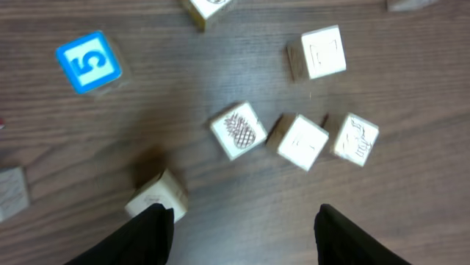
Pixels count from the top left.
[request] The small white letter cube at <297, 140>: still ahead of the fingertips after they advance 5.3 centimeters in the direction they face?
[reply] yes
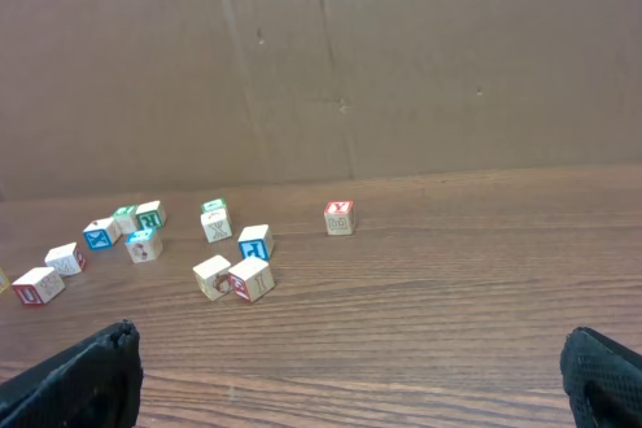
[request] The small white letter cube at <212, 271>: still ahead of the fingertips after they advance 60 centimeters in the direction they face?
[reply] no
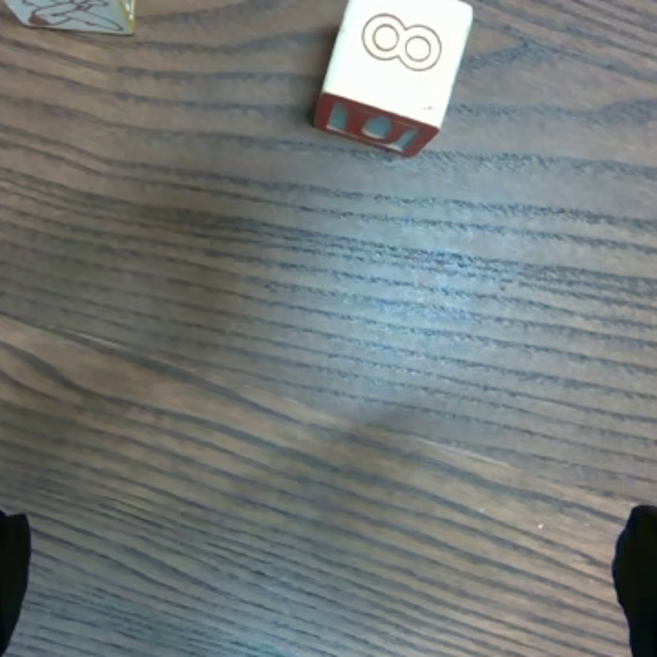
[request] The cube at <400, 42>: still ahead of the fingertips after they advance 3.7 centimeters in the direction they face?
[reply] yes
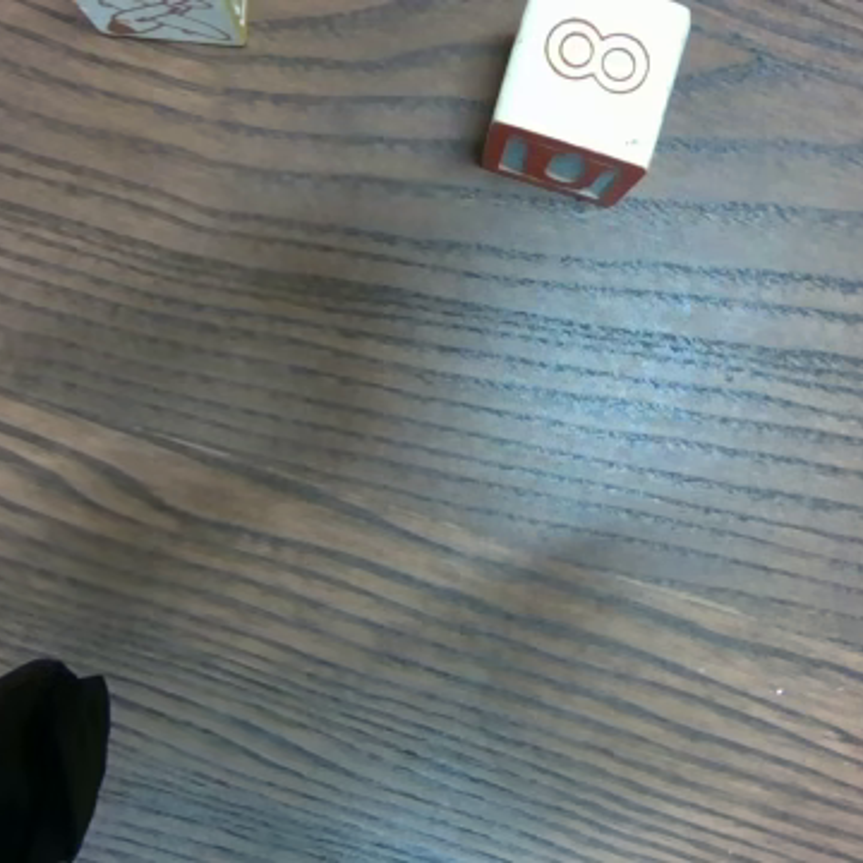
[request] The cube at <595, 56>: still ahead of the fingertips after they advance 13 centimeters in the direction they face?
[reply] no
